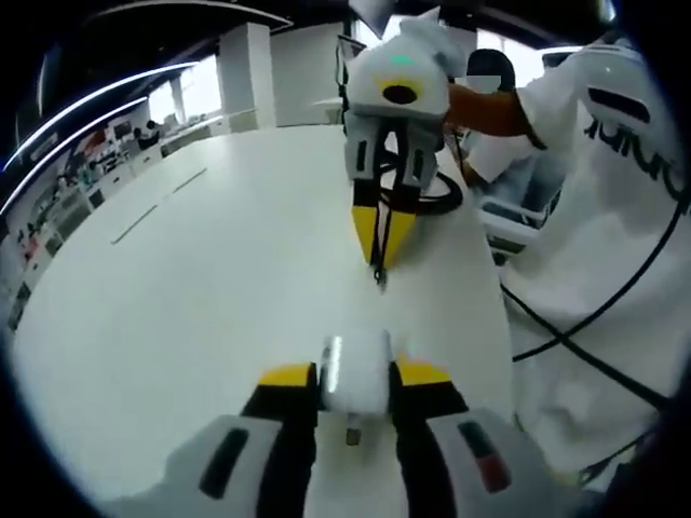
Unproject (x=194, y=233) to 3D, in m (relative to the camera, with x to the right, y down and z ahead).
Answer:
(-0.204, -0.032, 0.247)

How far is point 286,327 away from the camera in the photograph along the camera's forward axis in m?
0.16

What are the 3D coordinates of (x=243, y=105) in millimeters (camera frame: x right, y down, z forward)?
(-1989, -2847, 3186)

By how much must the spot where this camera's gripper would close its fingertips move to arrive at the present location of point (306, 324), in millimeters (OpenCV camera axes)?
(-29, -3, 34)

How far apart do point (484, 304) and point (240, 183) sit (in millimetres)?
393

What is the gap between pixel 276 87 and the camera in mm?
3756

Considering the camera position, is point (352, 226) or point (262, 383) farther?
point (352, 226)

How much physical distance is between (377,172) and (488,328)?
0.15m

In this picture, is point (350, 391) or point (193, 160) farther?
point (193, 160)

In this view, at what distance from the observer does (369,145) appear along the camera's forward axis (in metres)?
0.17

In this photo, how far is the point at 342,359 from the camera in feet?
0.34

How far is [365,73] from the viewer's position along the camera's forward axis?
0.11m

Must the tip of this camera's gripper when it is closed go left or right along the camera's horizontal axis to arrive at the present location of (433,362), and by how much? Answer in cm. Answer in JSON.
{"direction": "right", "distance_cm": 5.8}

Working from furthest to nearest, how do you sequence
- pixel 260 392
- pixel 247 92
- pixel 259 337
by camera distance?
pixel 247 92 → pixel 259 337 → pixel 260 392

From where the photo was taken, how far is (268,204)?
0.948 feet

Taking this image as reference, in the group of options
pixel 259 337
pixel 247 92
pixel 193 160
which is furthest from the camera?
pixel 247 92

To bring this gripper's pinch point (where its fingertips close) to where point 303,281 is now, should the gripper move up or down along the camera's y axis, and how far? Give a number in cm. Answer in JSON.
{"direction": "up", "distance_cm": 3.1}

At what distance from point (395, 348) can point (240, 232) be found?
0.21 m

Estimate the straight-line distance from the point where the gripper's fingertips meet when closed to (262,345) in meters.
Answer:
0.06

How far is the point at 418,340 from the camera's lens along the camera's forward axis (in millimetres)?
146

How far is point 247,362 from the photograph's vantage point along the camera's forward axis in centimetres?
13.4

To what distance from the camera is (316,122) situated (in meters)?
4.19

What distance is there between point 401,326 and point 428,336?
0.02 meters

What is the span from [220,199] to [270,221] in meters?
0.14

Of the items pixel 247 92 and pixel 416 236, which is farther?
pixel 247 92

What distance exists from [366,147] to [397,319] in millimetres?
139

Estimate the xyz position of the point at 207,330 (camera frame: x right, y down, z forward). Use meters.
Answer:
(-0.114, 0.058, 0.150)
